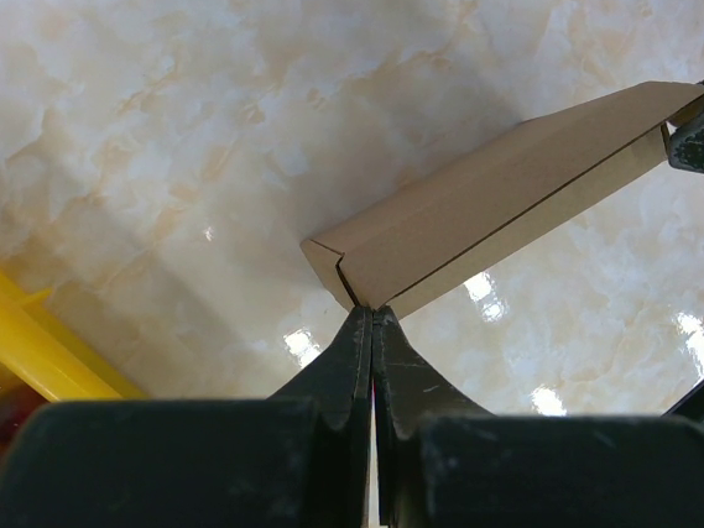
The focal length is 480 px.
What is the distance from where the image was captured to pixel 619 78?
0.835ft

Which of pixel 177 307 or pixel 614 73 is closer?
pixel 177 307

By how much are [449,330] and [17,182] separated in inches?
8.06

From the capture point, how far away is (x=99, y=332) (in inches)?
8.37

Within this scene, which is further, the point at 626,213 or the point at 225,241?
the point at 626,213

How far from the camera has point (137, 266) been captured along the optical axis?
213 millimetres

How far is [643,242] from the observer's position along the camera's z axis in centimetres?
27.1

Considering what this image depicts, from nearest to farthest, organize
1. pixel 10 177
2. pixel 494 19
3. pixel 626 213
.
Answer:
pixel 10 177 < pixel 494 19 < pixel 626 213

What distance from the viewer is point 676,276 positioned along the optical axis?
27.9cm

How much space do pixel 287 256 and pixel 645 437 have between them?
0.202 meters

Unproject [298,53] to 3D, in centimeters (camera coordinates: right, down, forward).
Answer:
(-2.4, -9.5, 21.7)

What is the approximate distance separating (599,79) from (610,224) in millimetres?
79

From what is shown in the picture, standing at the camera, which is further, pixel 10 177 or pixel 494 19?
pixel 494 19

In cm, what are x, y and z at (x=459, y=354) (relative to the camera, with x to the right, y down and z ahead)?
(5.7, 4.7, 25.3)

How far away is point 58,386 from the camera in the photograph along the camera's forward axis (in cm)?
15.3

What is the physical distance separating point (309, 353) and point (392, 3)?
170 millimetres

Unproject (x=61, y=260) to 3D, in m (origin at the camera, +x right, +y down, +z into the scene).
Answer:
(-0.122, -0.002, 0.206)

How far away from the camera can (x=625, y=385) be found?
280 millimetres

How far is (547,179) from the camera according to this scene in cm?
14.1

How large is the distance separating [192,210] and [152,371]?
7.4 centimetres

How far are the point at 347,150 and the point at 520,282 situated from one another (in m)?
0.116

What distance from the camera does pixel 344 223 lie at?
0.737 feet

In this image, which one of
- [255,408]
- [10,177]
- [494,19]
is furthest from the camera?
[494,19]
